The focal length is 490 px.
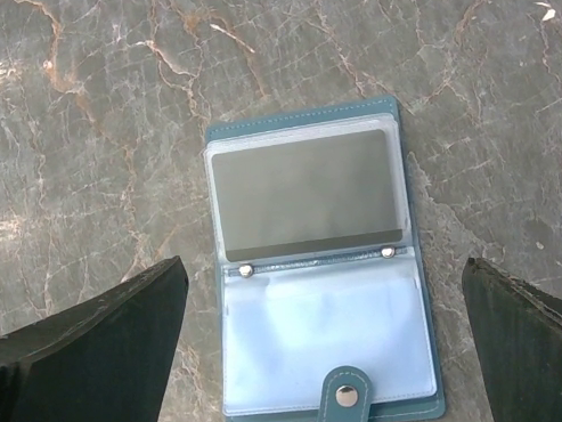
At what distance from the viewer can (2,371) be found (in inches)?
2.81

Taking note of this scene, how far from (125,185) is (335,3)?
15.5cm

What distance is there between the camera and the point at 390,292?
8.89 inches

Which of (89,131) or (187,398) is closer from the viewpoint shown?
(187,398)

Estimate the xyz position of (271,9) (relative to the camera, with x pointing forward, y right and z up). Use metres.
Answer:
(0.283, -0.005, 0.115)

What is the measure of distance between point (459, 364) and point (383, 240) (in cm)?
6.8

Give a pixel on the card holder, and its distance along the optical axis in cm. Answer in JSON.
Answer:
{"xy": [320, 280], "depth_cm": 23.7}

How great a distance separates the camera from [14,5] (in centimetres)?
32.7

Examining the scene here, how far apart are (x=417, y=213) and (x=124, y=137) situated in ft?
0.55

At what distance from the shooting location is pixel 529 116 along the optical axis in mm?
238

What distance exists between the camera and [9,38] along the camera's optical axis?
0.32 metres

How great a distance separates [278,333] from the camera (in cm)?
23.2

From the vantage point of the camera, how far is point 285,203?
0.781ft

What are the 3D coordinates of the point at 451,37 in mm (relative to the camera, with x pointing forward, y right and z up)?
(255, 91, 93)

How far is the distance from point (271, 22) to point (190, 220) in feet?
0.40

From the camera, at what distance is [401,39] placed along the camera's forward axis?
0.26m

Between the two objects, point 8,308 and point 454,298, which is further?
point 8,308

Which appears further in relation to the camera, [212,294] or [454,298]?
[212,294]
